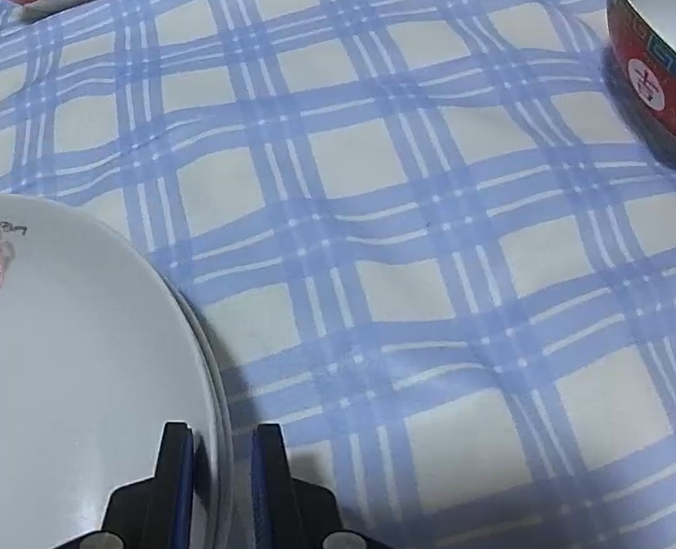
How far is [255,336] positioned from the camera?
16.4 cm

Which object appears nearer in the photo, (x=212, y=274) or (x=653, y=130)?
(x=212, y=274)

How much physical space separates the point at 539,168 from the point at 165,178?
0.136 meters

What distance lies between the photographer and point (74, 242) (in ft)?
0.500

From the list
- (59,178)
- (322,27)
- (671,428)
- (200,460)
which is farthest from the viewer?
(322,27)

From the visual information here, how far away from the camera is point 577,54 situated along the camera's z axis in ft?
0.722

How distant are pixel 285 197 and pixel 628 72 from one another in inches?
5.67

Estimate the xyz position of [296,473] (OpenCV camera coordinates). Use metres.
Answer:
(-0.010, 0.054, 0.144)

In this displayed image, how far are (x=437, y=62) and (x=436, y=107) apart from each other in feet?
0.096

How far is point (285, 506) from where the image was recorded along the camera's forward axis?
0.286 ft

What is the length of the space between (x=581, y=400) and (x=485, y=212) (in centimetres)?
6.9

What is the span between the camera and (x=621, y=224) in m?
0.173

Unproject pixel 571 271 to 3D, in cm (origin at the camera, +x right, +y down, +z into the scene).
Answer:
(7.6, -0.2, 16.7)

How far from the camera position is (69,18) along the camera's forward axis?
252 mm

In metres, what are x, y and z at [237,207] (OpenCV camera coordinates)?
(-0.034, -0.023, 0.185)

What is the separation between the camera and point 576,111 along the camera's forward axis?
202 mm

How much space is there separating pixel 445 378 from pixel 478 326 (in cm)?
2.4

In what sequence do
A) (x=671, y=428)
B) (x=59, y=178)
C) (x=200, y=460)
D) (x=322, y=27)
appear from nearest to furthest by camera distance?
(x=200, y=460) < (x=671, y=428) < (x=59, y=178) < (x=322, y=27)

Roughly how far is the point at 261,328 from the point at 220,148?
75 mm

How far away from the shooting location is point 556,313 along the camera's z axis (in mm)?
162

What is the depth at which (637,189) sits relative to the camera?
18.1 centimetres

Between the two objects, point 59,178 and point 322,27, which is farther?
point 322,27

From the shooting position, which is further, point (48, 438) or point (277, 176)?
point (277, 176)
